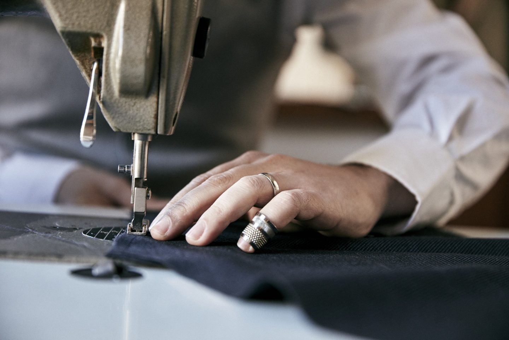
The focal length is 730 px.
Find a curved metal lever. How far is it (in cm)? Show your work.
Position in the image: (91, 111)
Edge pixels: (85, 147), (97, 60)
Apparent size = sqrt((97 - 85)**2 + (147 - 60)**2) = 88 px
Actual size ~ 6.0 cm
Depth = focal length * actual size / apparent size = 730 * 6.0 / 88 = 49.8 cm
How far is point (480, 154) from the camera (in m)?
0.723
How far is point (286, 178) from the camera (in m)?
0.553
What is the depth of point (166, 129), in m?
0.522
